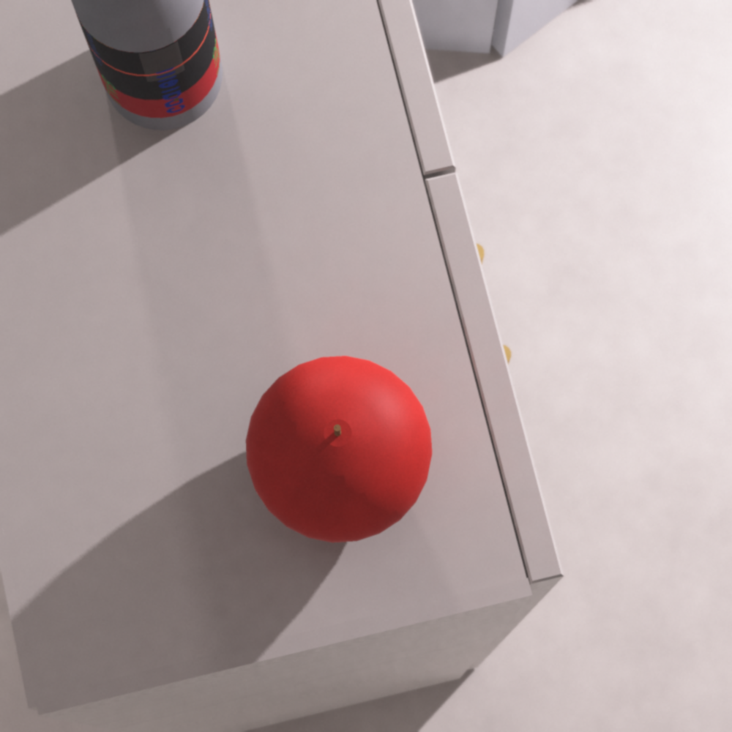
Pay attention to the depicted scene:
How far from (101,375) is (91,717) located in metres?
0.162

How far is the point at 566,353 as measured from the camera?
1391mm

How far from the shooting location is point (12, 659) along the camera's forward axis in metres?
1.342

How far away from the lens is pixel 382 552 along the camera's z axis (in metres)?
0.746

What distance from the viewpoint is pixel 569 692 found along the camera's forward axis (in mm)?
1336

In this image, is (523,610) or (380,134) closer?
(380,134)

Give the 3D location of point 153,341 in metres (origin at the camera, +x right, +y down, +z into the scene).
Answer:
(-0.088, -0.010, 0.766)

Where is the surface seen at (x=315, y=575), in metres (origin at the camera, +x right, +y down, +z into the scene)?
(-0.020, 0.084, 0.744)

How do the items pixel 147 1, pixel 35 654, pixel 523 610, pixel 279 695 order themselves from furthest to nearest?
1. pixel 279 695
2. pixel 523 610
3. pixel 35 654
4. pixel 147 1

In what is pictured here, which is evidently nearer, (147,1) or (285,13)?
(147,1)

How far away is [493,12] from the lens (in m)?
1.368

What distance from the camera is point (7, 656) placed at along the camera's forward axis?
1342 mm

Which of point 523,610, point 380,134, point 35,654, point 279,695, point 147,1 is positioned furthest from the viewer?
point 279,695

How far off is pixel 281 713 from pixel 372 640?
1.474ft

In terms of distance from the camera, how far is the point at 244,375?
76.2cm

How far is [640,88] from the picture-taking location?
56.59 inches

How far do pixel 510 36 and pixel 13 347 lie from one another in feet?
2.398

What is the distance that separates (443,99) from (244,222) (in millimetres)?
684

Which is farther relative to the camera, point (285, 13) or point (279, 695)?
point (279, 695)

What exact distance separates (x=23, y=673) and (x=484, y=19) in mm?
782

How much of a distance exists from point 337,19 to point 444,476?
0.669ft

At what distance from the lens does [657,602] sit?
4.429 ft

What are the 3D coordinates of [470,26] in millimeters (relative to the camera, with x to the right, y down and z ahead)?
(79, -256, 1396)
